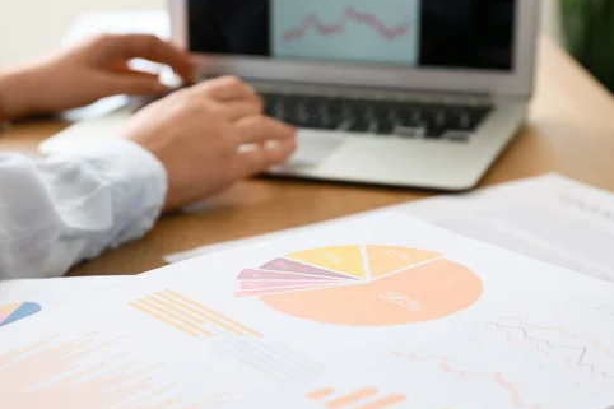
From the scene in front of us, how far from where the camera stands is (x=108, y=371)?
1.28 ft

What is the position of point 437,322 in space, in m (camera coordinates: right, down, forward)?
(0.06, 0.05, 0.42)

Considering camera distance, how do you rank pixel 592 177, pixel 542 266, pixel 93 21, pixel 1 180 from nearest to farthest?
1. pixel 542 266
2. pixel 1 180
3. pixel 592 177
4. pixel 93 21

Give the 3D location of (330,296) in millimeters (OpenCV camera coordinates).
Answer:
(12, 45, 455)

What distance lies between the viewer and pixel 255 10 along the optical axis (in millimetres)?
989

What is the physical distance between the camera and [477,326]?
0.42m

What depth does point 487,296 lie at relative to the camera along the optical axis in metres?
0.45

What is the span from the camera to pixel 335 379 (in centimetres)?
37

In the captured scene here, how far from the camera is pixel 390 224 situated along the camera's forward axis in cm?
56

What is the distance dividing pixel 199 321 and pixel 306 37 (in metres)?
0.59

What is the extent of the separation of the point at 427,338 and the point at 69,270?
31cm

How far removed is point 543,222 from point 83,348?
1.19 ft

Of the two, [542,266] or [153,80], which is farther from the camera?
[153,80]

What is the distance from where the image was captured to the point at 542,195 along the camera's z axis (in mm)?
713

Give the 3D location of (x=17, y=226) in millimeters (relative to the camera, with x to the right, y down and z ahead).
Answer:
(-190, 14, 600)

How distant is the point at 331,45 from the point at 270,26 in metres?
0.07

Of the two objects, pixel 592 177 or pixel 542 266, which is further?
pixel 592 177

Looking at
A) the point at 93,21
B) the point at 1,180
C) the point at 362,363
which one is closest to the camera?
the point at 362,363

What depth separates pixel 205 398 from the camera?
0.36 metres

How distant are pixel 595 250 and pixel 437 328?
0.23 meters

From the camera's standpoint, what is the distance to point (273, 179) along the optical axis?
31.3 inches

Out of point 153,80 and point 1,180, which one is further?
point 153,80

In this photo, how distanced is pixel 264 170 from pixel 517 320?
0.38m
